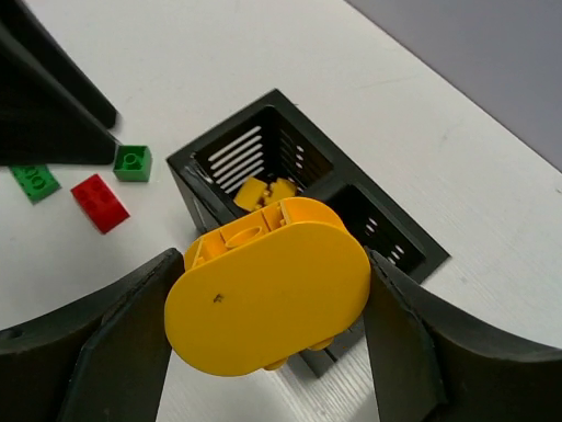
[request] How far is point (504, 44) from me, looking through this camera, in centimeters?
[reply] 43.5 centimeters, roughly.
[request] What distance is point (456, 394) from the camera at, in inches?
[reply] Estimated at 2.6 inches.
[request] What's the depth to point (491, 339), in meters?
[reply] Approximately 0.075 meters.
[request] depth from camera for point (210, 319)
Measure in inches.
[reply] Depth: 4.9 inches.
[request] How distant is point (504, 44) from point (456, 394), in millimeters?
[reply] Approximately 467 millimeters.
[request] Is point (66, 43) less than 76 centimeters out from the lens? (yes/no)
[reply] yes
